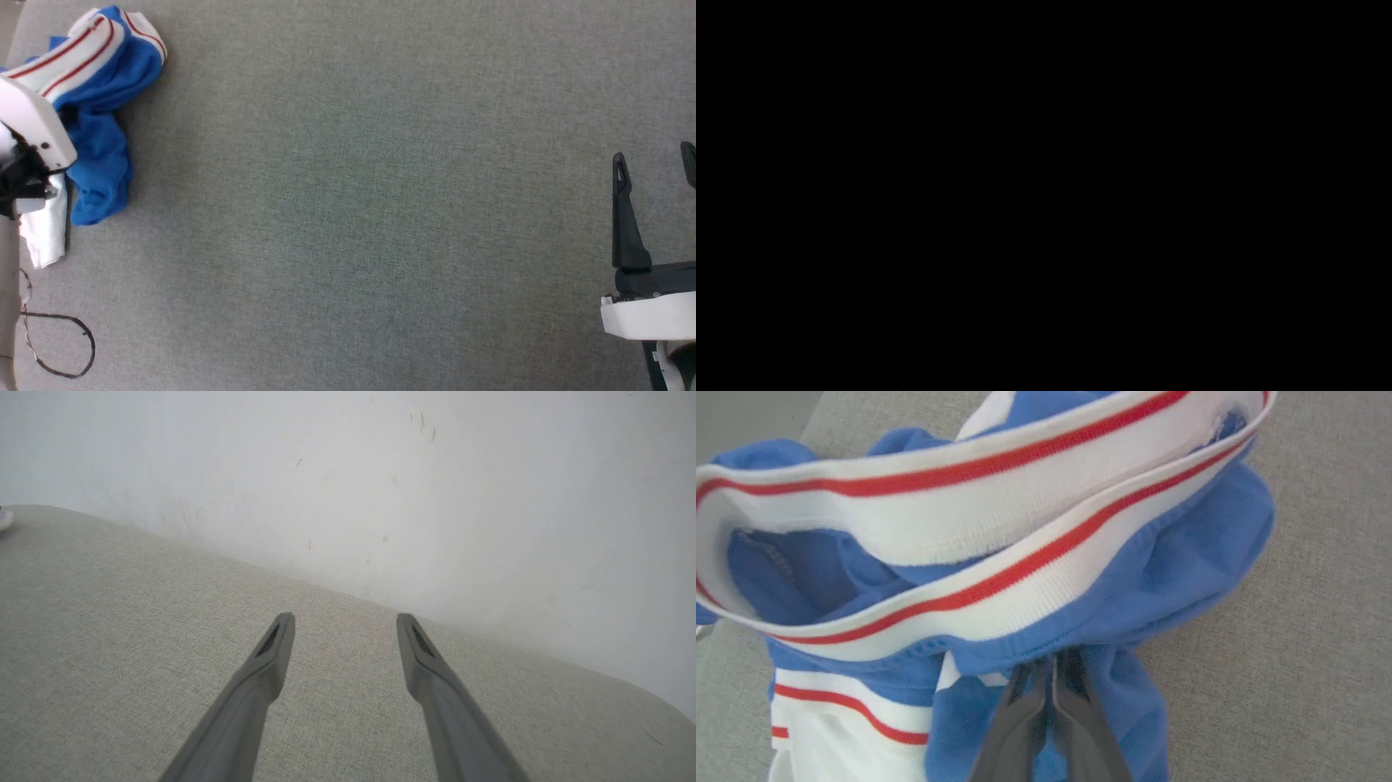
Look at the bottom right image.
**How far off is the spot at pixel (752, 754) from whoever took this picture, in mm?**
169 mm

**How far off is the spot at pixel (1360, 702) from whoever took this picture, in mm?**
148 mm

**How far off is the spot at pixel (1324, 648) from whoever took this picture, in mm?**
156 mm

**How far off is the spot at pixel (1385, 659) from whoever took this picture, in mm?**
153 mm

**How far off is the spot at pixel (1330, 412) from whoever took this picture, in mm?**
200 mm

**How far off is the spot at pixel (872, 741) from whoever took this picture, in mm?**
148 mm

